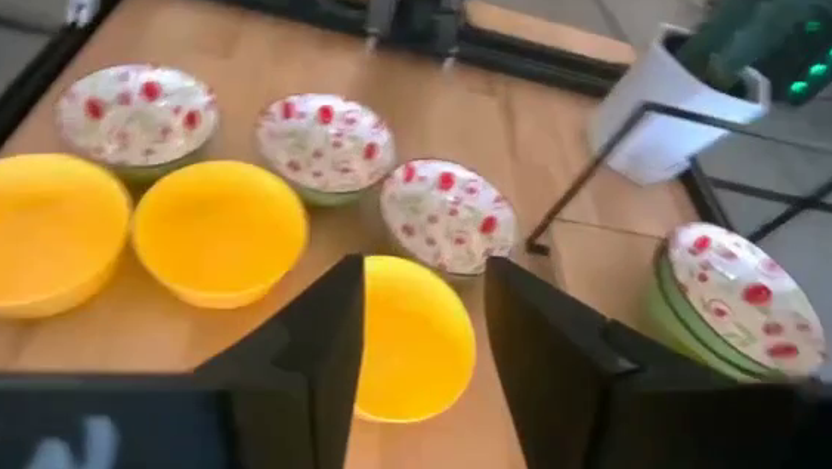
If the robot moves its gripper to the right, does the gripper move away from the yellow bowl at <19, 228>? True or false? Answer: True.
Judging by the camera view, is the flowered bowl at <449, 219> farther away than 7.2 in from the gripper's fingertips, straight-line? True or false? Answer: True.
